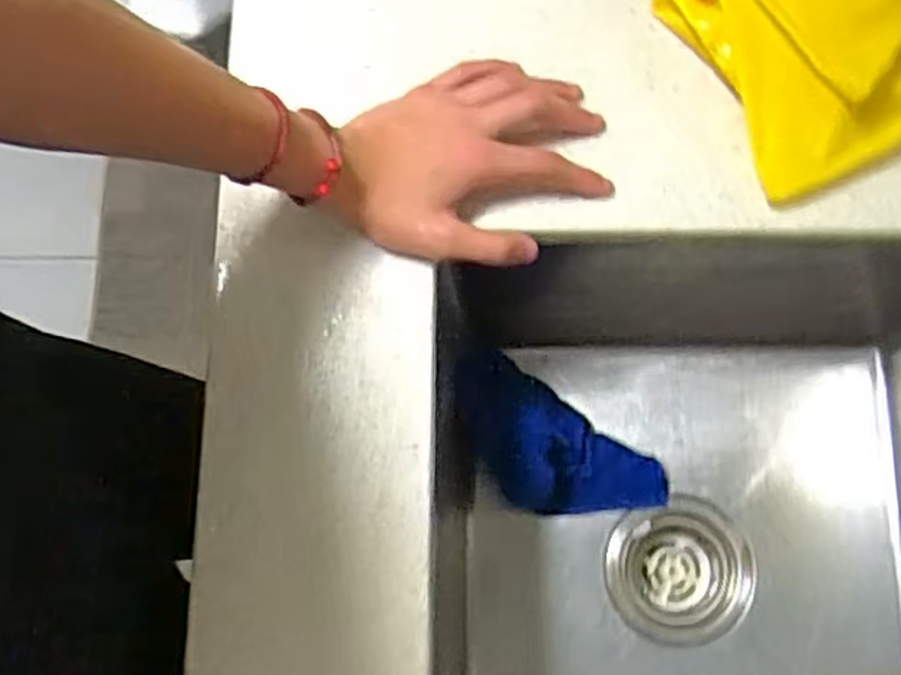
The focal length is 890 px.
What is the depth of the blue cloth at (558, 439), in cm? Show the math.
Edges: (457, 361), (666, 505)
Physical size ~ 19.3 cm
Apparent size = sqrt((666 - 457)**2 + (505 - 361)**2) = 254 px
Distance = focal length * physical size / apparent size = 890 * 19.3 / 254 = 67.6 cm
